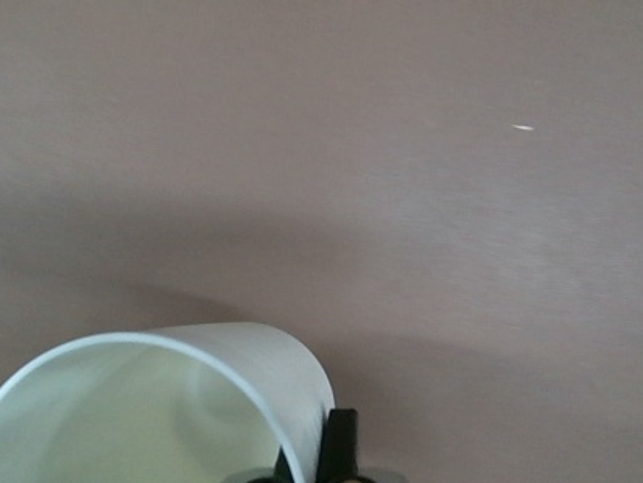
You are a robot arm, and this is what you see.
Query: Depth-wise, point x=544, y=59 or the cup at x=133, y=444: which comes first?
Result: cup at x=133, y=444
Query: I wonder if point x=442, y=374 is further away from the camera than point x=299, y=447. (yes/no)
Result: Yes
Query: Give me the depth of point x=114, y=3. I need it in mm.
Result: 256
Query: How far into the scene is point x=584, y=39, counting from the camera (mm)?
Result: 245
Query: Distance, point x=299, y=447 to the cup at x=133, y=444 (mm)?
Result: 77
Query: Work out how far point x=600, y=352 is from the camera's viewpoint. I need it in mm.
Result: 244
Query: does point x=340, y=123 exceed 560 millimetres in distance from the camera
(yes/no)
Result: No
